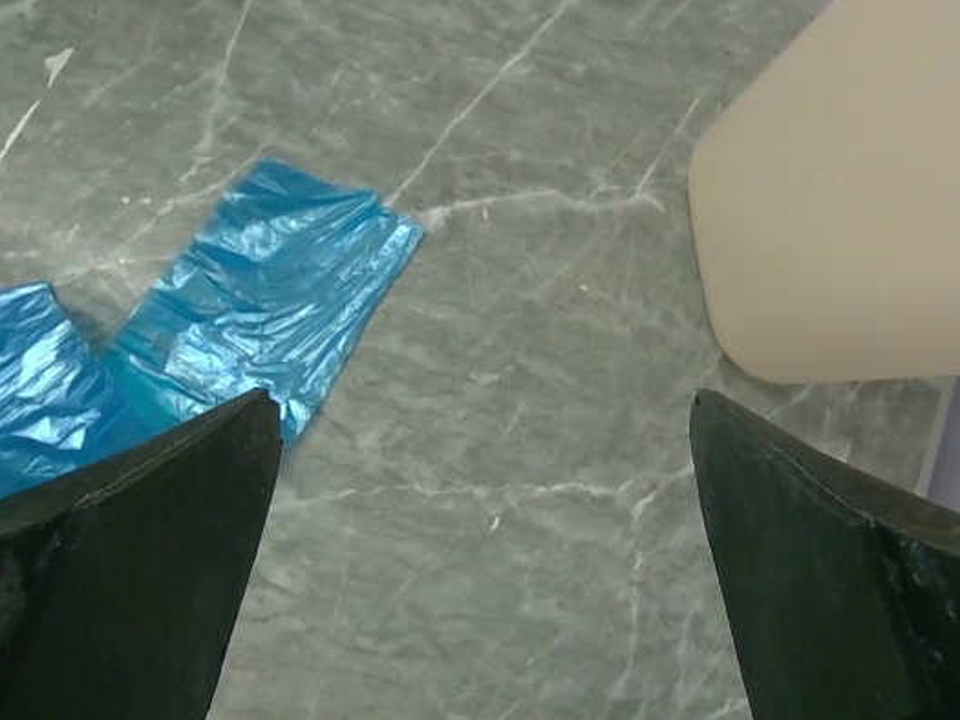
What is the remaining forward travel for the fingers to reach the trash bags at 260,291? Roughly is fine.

~191 mm

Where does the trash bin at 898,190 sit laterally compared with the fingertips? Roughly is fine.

right: 156 mm

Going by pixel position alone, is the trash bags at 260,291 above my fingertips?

yes

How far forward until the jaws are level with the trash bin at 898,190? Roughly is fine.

~135 mm

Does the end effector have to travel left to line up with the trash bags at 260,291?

yes

